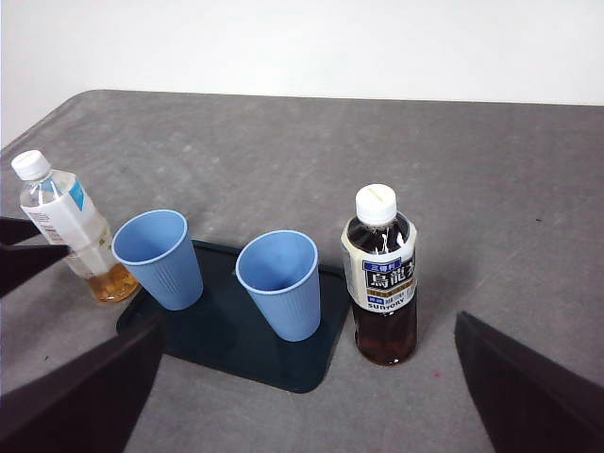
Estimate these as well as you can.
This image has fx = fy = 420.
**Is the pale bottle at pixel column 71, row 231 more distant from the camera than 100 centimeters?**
no

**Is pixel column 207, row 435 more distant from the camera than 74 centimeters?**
no

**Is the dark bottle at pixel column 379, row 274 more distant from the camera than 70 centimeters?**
no

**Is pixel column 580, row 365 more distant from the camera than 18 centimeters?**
yes

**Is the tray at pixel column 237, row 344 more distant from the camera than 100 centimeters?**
no

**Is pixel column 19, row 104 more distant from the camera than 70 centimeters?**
yes

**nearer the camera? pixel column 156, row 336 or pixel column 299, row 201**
pixel column 156, row 336

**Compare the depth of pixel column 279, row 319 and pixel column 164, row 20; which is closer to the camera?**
pixel column 279, row 319

